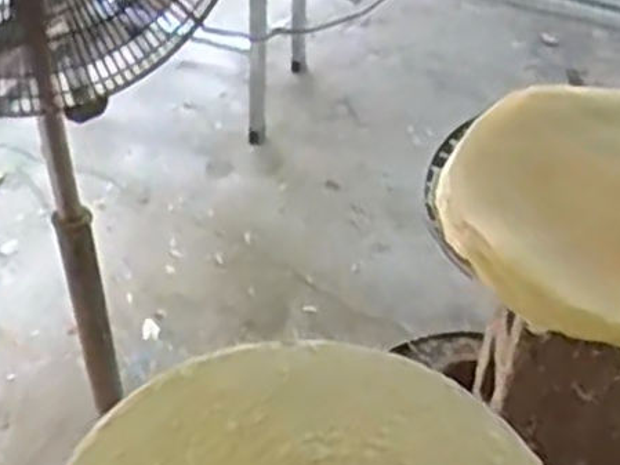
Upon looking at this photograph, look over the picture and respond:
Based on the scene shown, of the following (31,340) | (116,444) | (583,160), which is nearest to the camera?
(116,444)

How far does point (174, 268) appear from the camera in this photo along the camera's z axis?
209.9 cm

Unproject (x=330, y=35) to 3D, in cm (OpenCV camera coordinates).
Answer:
(6.4, -60.3, 289.9)

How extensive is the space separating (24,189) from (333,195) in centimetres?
73.9

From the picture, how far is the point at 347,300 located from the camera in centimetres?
199.5

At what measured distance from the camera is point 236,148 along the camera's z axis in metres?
2.463

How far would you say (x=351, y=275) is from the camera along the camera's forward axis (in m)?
2.059

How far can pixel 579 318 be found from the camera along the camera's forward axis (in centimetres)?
83.0

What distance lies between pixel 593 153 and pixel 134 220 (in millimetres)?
1387

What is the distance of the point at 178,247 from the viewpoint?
215.4 cm

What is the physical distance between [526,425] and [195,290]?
1.083 meters

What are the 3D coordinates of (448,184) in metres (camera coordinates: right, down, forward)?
(0.138, -0.048, 0.941)

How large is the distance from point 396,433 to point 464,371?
59.7cm

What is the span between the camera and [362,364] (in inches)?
31.61

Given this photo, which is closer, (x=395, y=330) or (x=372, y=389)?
(x=372, y=389)

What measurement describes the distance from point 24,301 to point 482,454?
1.420 metres

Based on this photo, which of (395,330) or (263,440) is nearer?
(263,440)

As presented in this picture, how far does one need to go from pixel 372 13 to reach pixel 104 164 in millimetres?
973

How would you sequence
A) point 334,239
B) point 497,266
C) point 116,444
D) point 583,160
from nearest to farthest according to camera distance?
point 116,444, point 497,266, point 583,160, point 334,239

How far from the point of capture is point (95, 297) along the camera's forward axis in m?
1.434

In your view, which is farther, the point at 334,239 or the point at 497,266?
the point at 334,239

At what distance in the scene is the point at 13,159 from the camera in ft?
7.688

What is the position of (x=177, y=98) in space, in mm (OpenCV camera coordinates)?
(-353, -357, 2530)
